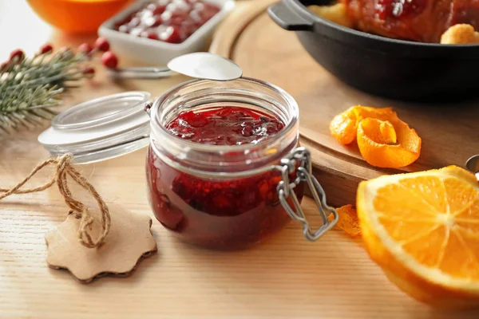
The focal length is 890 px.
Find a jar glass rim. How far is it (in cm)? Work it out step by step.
Pixel: (227, 148)
Edge pixels: (150, 116), (297, 116)
Apparent span = 297 - 150 = 147 px
True span ≈ 7.8 cm
Depth = focal length · true span / apparent span = 890 · 7.8 / 147 = 47.2 cm
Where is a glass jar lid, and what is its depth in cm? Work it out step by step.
Pixel: (100, 127)
Edge pixels: (42, 144), (147, 115)
Apparent span = √((147 - 42)² + (144 - 115)²) = 109 px
True span ≈ 6.5 cm
Depth = focal length · true span / apparent span = 890 · 6.5 / 109 = 53.1 cm
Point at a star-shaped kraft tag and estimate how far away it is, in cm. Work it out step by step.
Pixel: (107, 254)
Edge pixels: (46, 257), (152, 237)
Apparent span = √((152 - 46)² + (257 - 237)²) = 108 px
True span ≈ 5.8 cm
Depth = focal length · true span / apparent span = 890 · 5.8 / 108 = 47.8 cm
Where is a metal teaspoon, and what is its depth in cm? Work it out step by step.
Pixel: (187, 68)
Edge pixels: (108, 72), (238, 66)
Apparent span = √((238 - 108)² + (72 - 66)²) = 130 px
True span ≈ 7.3 cm
Depth = focal length · true span / apparent span = 890 · 7.3 / 130 = 50.0 cm
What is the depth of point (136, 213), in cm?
50.3
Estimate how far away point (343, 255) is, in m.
0.481
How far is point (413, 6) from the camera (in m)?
0.546
